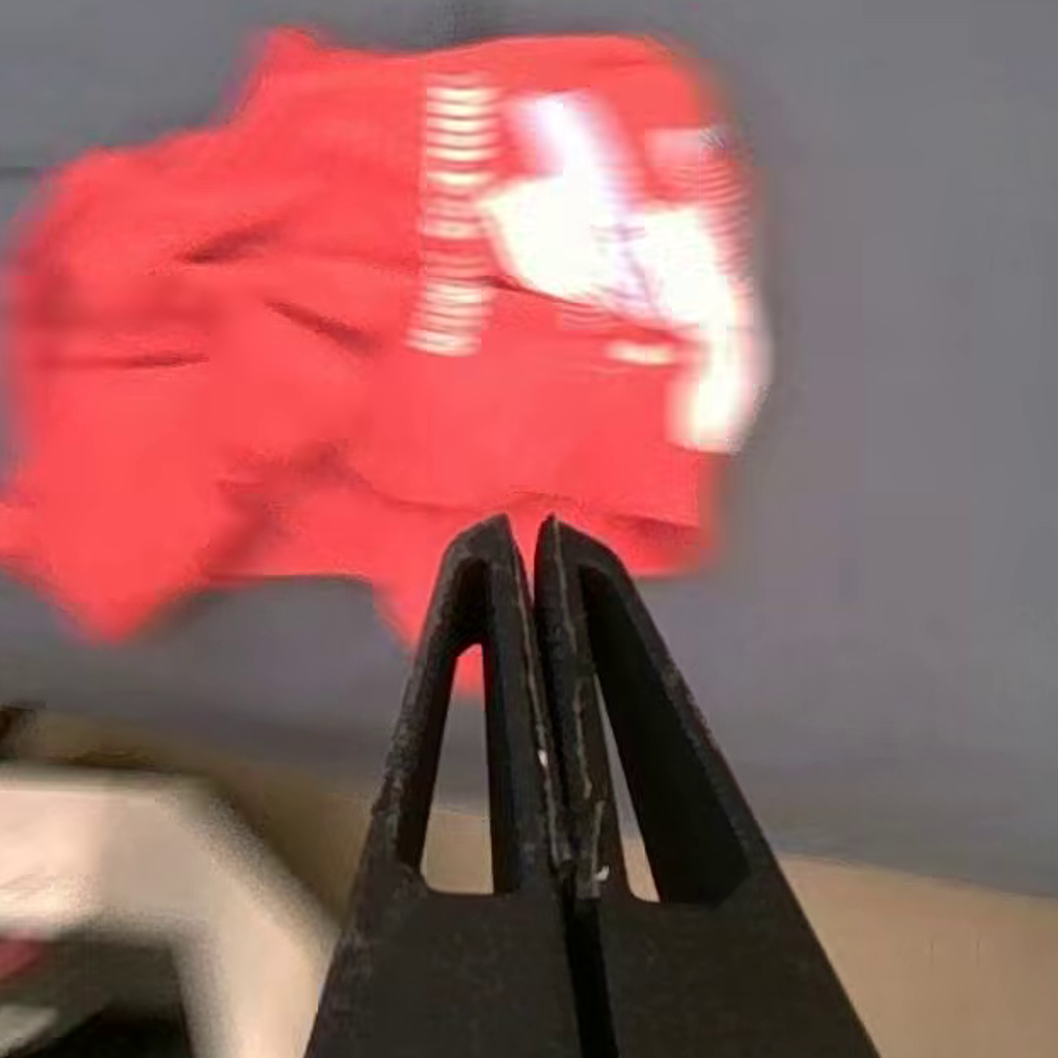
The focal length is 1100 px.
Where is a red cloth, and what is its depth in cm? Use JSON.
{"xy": [310, 376], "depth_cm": 39.4}
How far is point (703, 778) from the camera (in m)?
0.10
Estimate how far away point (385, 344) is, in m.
0.40
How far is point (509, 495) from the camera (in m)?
0.40
